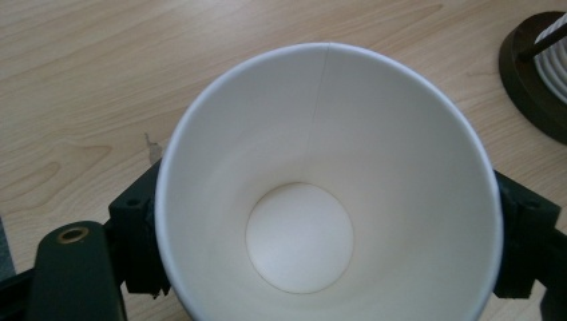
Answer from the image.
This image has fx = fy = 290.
Operator: What is the true 3D distance from the spot at [349, 20] to the spot at [551, 109]?
Robot: Around 0.140 m.
Operator: Judging from the image, how far is the spot at [70, 51] from the spot at [179, 55]?
Robot: I get 0.063 m.
Operator: Work out how far the spot at [551, 109] is from the camera's viewpoint.
Robot: I'd estimate 0.181 m.
Operator: depth of the spot at [479, 84]
Robot: About 0.197 m.
Operator: i need the depth for the spot at [349, 20]
Robot: It's roughly 0.202 m from the lens.
Operator: i need the depth for the spot at [119, 12]
Robot: About 0.182 m.
Operator: What distance separates the spot at [179, 55] from the camera?
Robot: That's 0.177 m.
